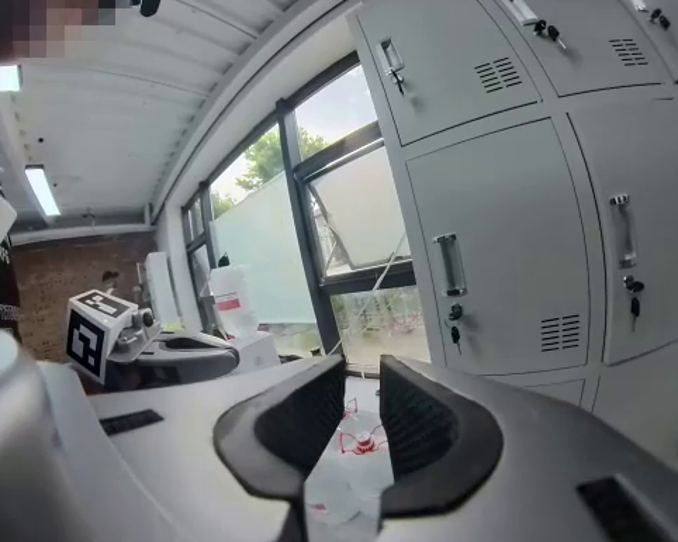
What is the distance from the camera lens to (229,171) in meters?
2.105

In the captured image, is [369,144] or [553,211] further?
[369,144]

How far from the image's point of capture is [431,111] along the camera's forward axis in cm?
29.8

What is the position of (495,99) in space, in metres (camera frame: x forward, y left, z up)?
(0.229, -0.254, 0.281)

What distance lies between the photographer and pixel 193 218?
2.963m

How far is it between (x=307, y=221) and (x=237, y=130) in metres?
1.217

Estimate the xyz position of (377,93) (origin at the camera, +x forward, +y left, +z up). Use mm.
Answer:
(347, -72, 363)

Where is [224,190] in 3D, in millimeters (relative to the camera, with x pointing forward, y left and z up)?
(2233, 1344, 899)

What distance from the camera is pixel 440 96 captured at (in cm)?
28.0

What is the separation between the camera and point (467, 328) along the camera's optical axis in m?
0.334

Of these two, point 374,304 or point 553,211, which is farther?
point 374,304

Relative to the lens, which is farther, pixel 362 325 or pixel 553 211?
pixel 362 325

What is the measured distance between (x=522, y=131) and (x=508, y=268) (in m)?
0.224

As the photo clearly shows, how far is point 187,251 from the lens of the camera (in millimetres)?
3013

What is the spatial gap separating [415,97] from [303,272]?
1450mm

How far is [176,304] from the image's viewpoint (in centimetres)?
287.5

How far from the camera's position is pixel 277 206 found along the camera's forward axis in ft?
5.574

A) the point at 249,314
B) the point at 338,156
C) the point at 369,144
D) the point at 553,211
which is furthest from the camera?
the point at 249,314

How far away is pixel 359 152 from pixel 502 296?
1208 mm

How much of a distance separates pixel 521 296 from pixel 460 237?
5.57 inches

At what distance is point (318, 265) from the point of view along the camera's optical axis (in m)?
1.497

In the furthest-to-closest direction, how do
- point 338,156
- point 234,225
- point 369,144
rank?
point 234,225 > point 338,156 > point 369,144

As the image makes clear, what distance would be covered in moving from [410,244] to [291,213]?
1.396m
